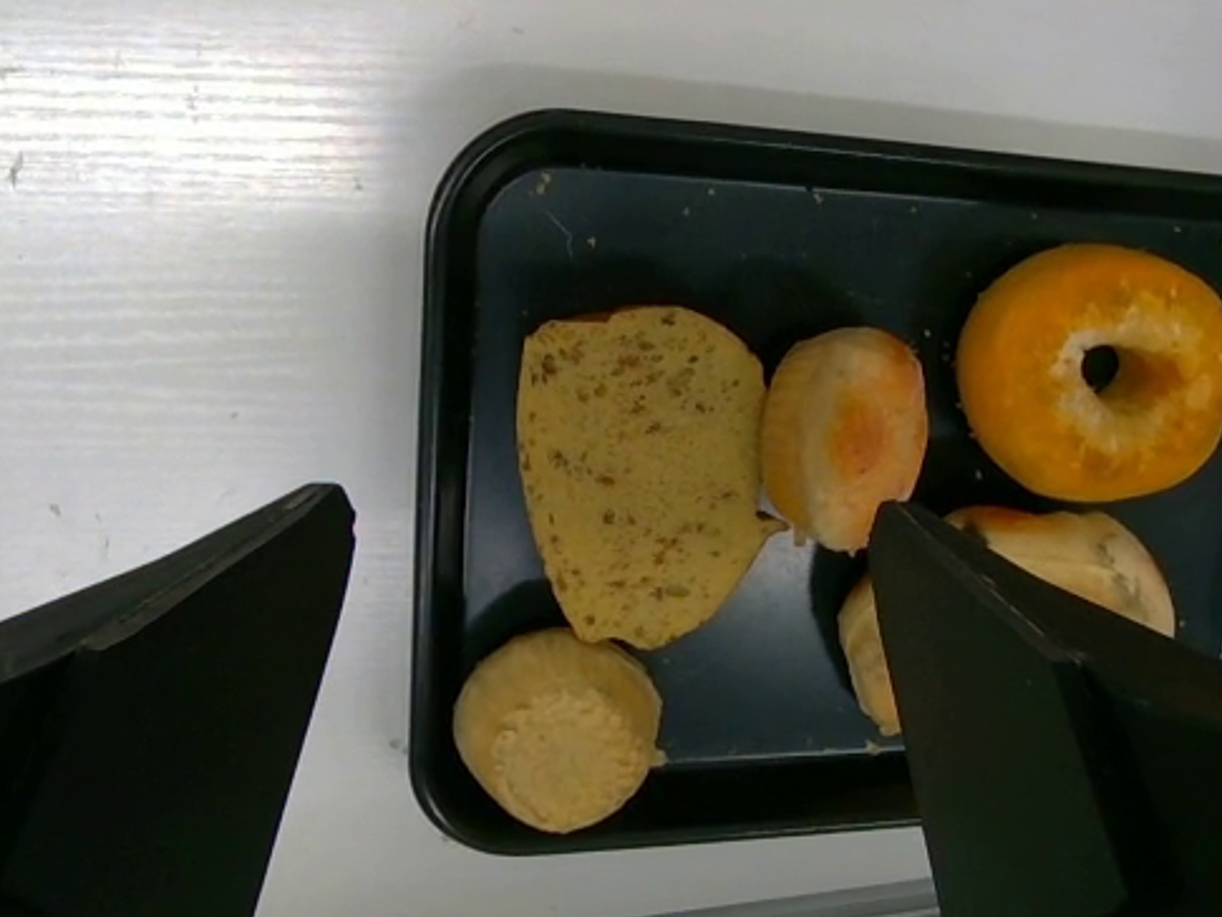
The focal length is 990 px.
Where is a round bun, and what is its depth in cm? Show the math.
Location: (1135, 432)
Endpoints: (1096, 245), (1096, 500)
Size in pixels = 500 - 245 = 255 px
Actual size: about 8.3 cm
Depth = focal length * actual size / size in pixels = 990 * 8.3 / 255 = 32.2 cm
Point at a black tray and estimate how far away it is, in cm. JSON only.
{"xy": [570, 215], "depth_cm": 30.0}
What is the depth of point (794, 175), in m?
0.306
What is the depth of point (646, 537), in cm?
30.8
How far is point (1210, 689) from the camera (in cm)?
7.8
